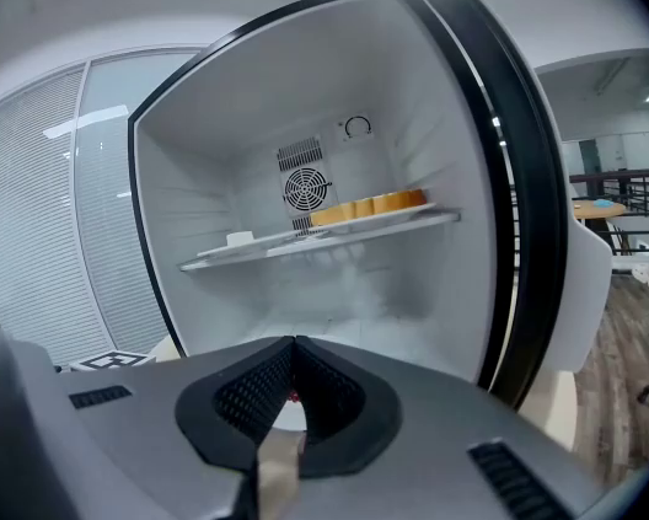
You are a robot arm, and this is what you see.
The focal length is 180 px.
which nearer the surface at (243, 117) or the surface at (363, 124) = surface at (243, 117)
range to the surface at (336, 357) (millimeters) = 86
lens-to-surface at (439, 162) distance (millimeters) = 165
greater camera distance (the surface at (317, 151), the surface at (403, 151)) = surface at (317, 151)
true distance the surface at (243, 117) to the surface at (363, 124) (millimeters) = 211
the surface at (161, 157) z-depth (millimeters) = 198
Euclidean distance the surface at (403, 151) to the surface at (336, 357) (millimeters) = 285
